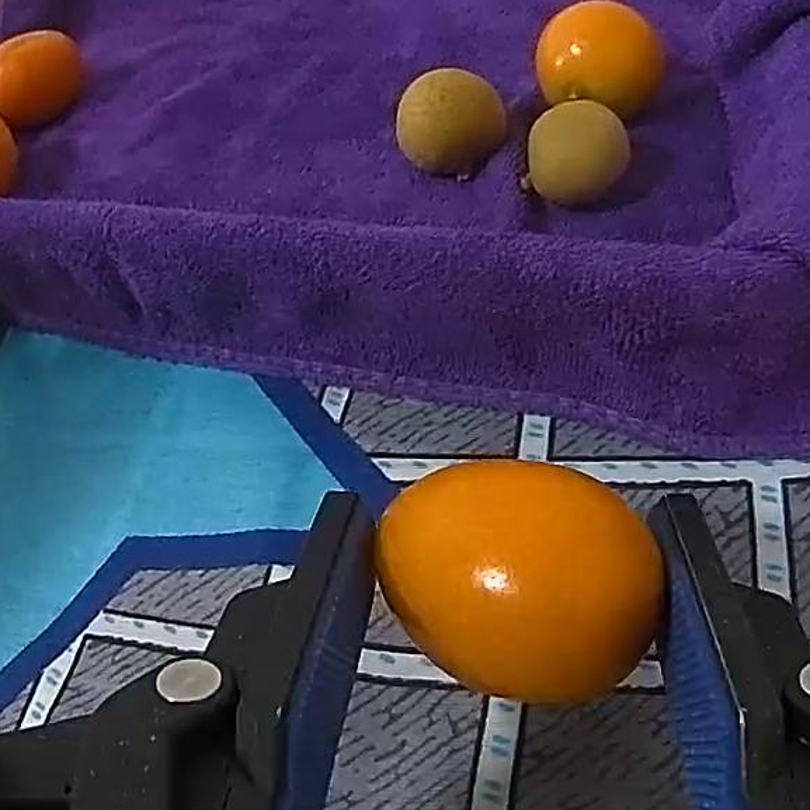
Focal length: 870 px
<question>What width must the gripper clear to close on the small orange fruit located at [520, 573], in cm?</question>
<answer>3.5</answer>
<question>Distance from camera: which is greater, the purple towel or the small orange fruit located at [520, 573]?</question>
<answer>purple towel</answer>
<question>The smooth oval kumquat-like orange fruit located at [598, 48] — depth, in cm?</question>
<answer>21.0</answer>
